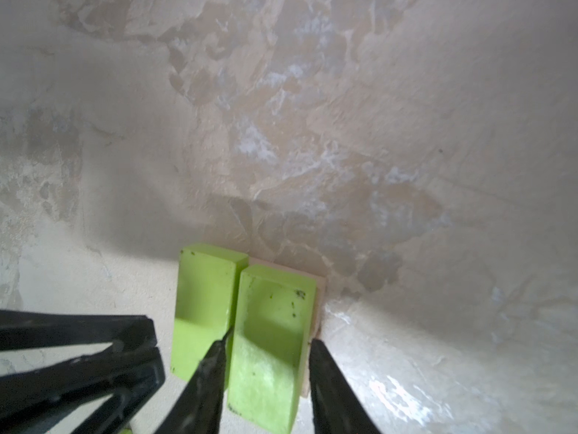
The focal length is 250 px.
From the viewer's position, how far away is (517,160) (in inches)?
3.93

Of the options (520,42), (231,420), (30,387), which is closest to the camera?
(30,387)

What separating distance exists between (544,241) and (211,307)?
0.13 metres

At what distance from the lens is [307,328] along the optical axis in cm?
9.8

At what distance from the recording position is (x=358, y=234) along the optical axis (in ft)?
0.39

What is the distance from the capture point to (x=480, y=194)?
104 millimetres

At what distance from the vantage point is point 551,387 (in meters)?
0.10

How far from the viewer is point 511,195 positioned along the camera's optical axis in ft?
0.33

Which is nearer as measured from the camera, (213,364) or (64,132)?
(213,364)

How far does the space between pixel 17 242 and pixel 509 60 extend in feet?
1.14

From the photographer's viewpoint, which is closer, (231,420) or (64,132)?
(231,420)

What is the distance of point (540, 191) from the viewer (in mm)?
99

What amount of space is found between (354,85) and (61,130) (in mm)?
211

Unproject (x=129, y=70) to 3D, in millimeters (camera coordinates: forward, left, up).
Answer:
(152, 103, 88)

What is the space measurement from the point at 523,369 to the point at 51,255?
0.30m

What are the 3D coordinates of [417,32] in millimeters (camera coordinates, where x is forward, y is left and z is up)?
(106, -51, 70)

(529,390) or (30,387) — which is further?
(529,390)

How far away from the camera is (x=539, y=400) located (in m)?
0.10

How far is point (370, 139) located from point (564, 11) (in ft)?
0.23

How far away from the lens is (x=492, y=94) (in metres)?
0.10

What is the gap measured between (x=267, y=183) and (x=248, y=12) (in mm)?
83

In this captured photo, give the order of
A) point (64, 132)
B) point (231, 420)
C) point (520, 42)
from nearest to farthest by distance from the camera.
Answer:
1. point (520, 42)
2. point (231, 420)
3. point (64, 132)

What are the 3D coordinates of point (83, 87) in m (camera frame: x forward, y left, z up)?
(0.166, 0.148, 0.087)
